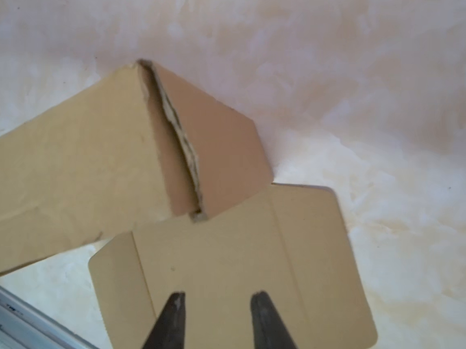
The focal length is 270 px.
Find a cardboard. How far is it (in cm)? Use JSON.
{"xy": [142, 152], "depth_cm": 8.3}
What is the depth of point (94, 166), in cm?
9.1
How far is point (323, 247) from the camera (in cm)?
21.5
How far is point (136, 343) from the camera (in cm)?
27.5
